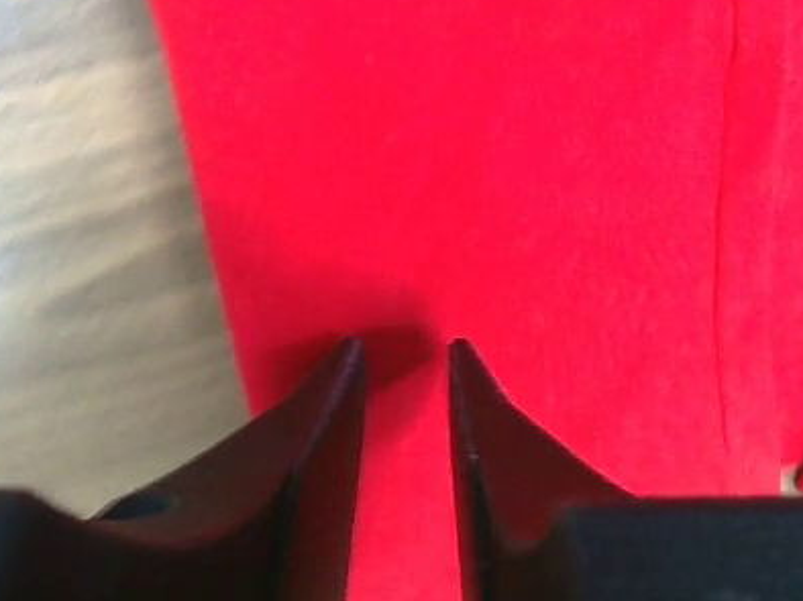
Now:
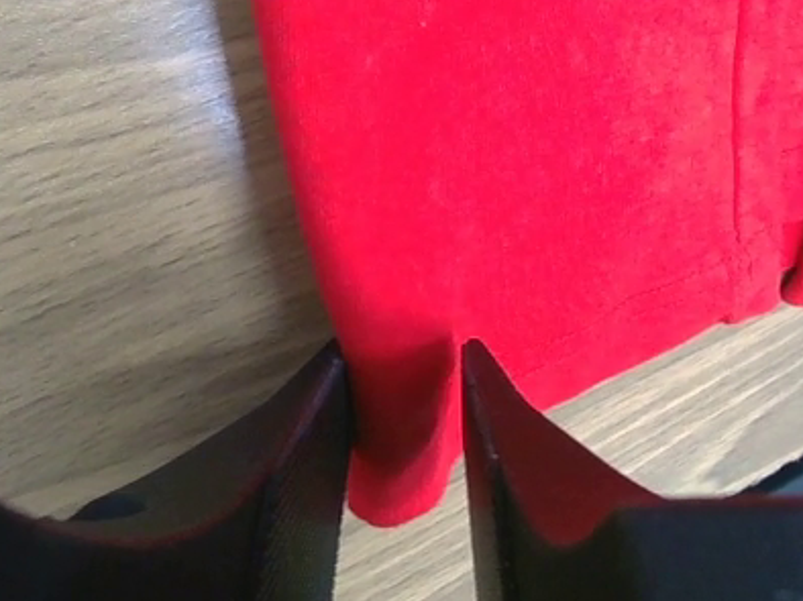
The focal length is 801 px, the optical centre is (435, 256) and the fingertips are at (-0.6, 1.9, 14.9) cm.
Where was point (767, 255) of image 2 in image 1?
[763, 464]
